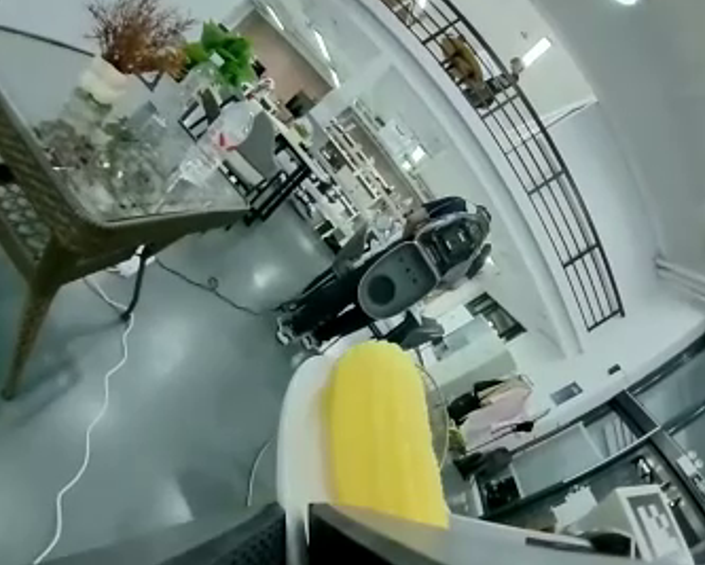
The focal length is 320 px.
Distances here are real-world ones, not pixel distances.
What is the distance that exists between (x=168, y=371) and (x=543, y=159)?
5615 mm

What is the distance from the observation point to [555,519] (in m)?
3.188

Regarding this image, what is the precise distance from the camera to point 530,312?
17.379ft

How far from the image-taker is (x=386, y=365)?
150 millimetres

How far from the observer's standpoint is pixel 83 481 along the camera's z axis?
531 mm

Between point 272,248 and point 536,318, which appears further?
point 536,318

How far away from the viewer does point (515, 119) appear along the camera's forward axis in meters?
4.610

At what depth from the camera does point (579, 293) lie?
196.84 inches

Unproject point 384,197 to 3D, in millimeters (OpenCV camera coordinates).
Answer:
(482, -1262, 4869)

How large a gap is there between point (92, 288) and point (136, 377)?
1.263 feet

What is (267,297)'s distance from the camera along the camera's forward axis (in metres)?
2.141

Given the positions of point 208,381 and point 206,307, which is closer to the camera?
point 208,381

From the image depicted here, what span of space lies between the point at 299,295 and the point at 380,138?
10.172ft

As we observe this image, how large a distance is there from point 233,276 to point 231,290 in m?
0.157

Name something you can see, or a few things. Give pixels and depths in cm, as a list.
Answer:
- corn (382, 426): 13.1 cm

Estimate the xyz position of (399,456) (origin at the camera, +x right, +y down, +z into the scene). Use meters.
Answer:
(0.022, 0.074, 0.125)

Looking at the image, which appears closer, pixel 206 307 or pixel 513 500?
pixel 206 307

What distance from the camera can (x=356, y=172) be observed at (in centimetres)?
475.7
